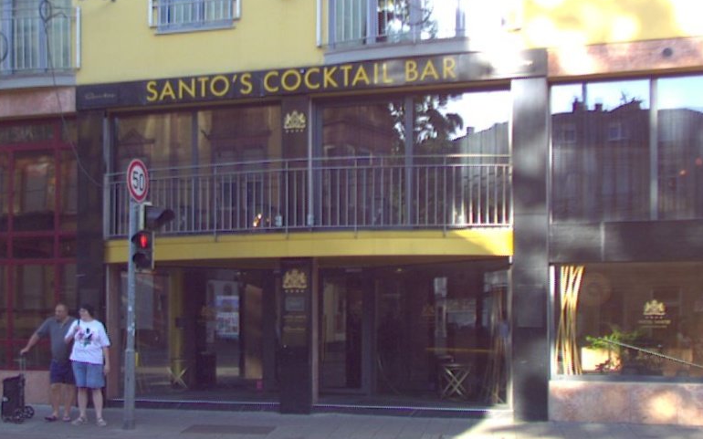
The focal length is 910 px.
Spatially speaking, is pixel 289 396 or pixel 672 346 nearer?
pixel 289 396

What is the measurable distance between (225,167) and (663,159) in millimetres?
6596

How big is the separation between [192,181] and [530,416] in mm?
6343

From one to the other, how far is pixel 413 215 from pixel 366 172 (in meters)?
0.97

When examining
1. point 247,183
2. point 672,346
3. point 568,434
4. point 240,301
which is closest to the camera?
point 568,434

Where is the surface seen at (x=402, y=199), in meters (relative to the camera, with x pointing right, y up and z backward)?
(0.75, 0.29, -14.55)

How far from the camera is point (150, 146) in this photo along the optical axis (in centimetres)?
1528

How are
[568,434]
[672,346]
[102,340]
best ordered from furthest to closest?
[672,346] → [102,340] → [568,434]

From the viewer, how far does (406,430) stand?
1226cm

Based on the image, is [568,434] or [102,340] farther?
[102,340]

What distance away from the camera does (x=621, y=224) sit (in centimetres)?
1373

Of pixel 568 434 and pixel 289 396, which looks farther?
pixel 289 396

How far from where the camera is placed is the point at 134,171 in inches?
603

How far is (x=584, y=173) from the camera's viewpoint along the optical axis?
14.2 m

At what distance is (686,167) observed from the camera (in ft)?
45.7

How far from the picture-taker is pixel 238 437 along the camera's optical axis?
39.6 feet

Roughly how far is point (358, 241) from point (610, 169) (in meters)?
3.81

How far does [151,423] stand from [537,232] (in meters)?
6.26

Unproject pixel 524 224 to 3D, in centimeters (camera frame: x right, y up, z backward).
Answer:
(246, -8, -1371)

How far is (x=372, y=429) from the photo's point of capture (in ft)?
40.5

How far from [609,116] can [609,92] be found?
34 centimetres

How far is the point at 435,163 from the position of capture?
564 inches

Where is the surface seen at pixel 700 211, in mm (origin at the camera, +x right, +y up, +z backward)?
(4908, 73, -13906)
